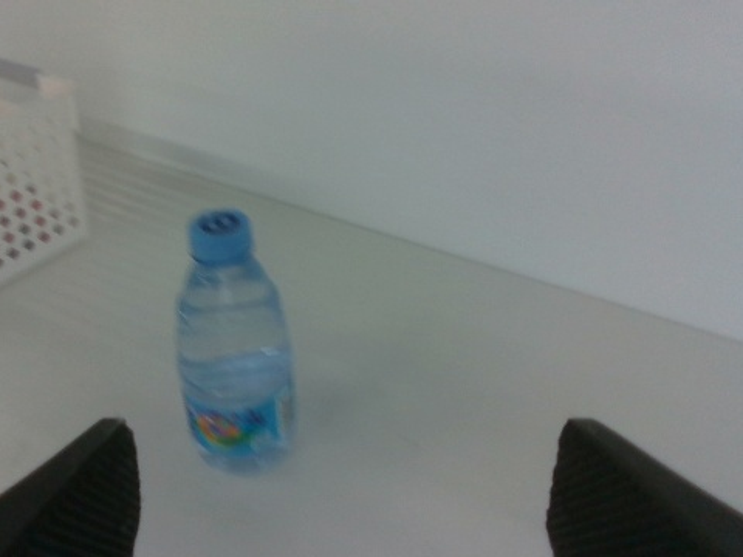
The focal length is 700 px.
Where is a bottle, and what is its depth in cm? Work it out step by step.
Position in the image: (232, 339)
Opposite edges: (177, 345), (286, 337)
Span in pixels = √((286 − 177)² + (345 − 337)²) = 109 px
Actual span ≈ 5.8 cm
Depth = focal length × actual span ÷ span in pixels = 700 × 5.8 ÷ 109 = 37.2 cm
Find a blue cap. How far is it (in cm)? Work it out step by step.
Position in the image: (222, 242)
Opposite edges: (189, 236), (251, 236)
Span in pixels = 251 − 189 = 62 px
Actual span ≈ 3.0 cm
Depth = focal length × actual span ÷ span in pixels = 700 × 3.0 ÷ 62 = 33.9 cm
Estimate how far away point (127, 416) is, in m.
0.47
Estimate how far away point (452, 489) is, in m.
0.41
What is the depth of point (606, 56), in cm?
46.9
